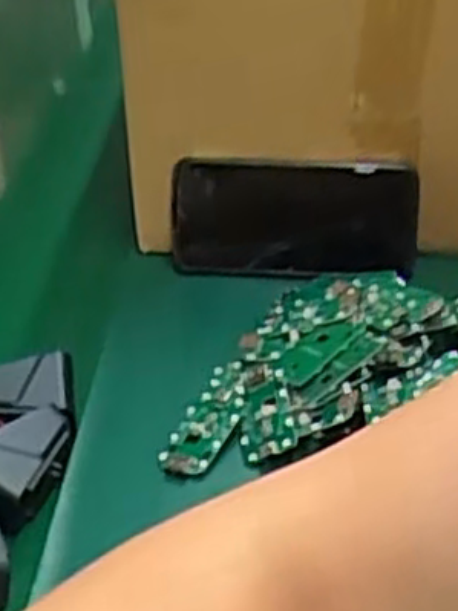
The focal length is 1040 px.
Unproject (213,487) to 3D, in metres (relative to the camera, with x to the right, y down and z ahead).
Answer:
(-0.008, 0.099, 0.563)

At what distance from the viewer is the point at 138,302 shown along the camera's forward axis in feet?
2.282

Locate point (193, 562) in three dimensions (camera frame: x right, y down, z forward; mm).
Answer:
(-11, 79, 317)

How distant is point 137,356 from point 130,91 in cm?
22.0

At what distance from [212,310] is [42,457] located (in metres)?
0.202

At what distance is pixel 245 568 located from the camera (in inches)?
12.40

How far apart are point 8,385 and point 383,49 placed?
32.3 cm

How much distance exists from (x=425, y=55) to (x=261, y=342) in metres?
0.227

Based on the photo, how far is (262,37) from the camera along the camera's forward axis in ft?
2.535

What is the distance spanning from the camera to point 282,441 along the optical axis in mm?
571

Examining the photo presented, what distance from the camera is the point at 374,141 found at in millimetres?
725

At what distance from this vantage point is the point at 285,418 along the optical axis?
58.2 centimetres

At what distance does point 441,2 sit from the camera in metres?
0.688

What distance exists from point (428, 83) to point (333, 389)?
244mm

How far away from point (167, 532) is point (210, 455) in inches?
9.44

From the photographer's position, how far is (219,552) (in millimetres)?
318

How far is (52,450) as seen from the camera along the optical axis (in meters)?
0.556

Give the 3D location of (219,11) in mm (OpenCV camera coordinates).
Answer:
(-5, -198, 728)
